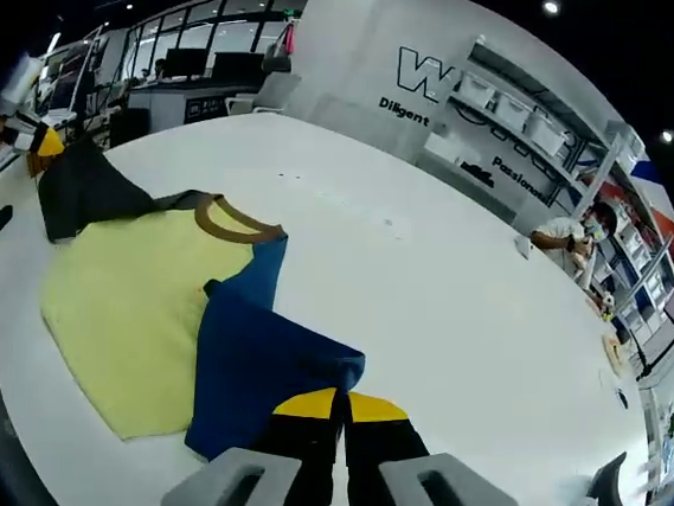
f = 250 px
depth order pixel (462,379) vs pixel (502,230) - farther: pixel (502,230)
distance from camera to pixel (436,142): 173.2 cm
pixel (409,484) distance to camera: 4.0 cm
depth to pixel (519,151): 191.7 cm
